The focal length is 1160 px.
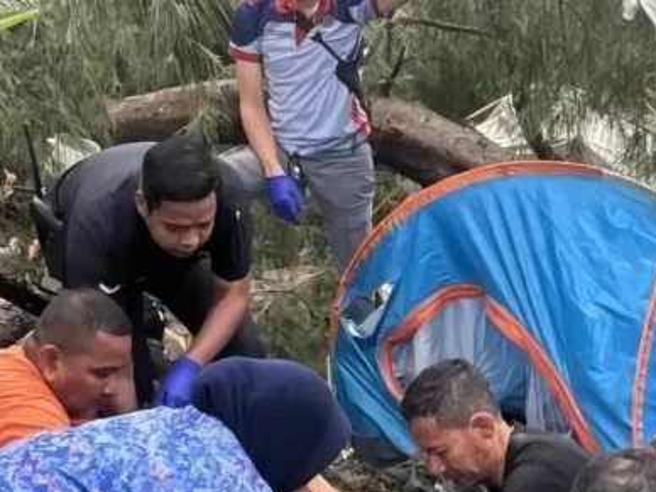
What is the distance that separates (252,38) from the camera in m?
3.02

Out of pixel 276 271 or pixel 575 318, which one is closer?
pixel 575 318

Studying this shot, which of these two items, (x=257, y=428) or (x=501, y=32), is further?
(x=501, y=32)

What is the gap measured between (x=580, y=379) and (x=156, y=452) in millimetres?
1832

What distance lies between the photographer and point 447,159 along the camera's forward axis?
11.2 feet

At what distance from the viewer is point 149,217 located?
2199 mm

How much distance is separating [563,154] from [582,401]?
0.68m

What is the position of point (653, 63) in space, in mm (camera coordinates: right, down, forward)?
(709, -399, 2546)

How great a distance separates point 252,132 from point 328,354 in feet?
2.09

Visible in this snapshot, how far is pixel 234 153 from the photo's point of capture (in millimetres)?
3216

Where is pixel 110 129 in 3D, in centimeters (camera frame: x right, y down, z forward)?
(-62, -33, 327)

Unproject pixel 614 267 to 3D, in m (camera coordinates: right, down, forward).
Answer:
(0.69, 0.05, 2.84)

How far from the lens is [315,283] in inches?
138

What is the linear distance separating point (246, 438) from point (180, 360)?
0.68 m

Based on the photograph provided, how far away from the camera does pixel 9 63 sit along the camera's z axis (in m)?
2.86

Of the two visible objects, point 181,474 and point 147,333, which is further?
point 147,333

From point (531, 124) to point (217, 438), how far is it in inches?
78.3

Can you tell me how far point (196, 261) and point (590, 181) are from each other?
40.7 inches

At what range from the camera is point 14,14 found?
2.88 metres

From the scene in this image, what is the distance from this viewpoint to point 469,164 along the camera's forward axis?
333cm

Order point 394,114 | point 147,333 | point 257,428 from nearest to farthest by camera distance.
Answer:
point 257,428, point 147,333, point 394,114

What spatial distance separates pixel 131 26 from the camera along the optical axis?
10.7ft

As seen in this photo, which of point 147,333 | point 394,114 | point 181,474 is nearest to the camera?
point 181,474
